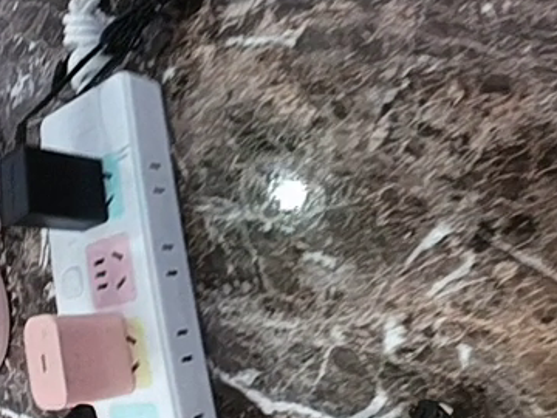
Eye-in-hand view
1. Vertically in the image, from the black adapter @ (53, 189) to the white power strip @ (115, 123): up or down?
Up.
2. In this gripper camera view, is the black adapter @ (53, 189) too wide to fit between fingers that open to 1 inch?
Yes.
